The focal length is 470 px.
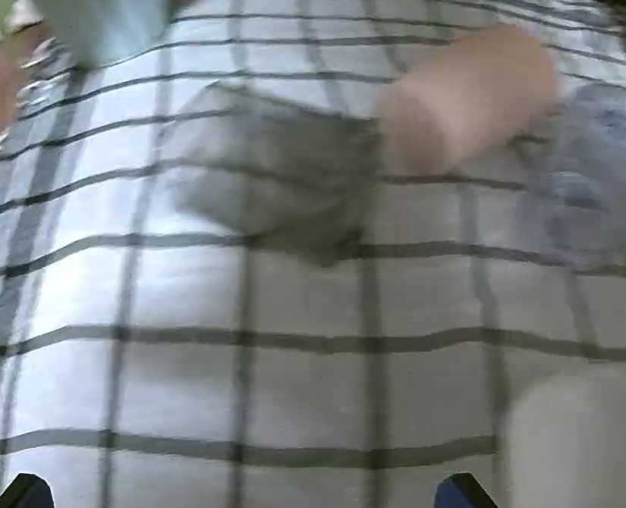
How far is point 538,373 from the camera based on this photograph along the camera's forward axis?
8.11 inches

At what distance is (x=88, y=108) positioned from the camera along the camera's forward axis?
315mm

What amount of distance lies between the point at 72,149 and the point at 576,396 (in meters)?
0.34

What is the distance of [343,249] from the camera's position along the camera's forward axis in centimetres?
24.1

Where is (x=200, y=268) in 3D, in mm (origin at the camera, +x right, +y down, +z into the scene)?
(-57, 7, 233)

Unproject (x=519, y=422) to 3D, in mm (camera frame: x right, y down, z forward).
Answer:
(99, 73, 192)

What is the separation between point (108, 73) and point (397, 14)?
260 mm

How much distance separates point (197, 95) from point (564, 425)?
306 mm

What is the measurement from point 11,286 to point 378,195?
21.6cm

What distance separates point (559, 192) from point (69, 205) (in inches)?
10.77

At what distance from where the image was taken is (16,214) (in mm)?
257

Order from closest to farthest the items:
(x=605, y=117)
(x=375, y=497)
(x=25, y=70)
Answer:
1. (x=375, y=497)
2. (x=605, y=117)
3. (x=25, y=70)

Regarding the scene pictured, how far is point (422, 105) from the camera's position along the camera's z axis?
0.23 metres

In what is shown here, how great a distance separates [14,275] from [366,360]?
20.1 centimetres

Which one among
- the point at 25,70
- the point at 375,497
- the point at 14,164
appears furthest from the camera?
the point at 25,70

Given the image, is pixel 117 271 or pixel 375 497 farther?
pixel 117 271

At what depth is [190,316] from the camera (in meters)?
0.22

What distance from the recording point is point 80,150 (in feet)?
0.94

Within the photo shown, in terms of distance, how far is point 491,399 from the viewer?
0.20 meters

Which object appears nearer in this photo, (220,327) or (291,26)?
(220,327)

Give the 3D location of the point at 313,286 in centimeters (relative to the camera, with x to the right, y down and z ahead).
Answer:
(0.0, 1.6, 22.8)

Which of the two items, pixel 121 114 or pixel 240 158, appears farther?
pixel 121 114

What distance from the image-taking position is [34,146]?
29.3 cm
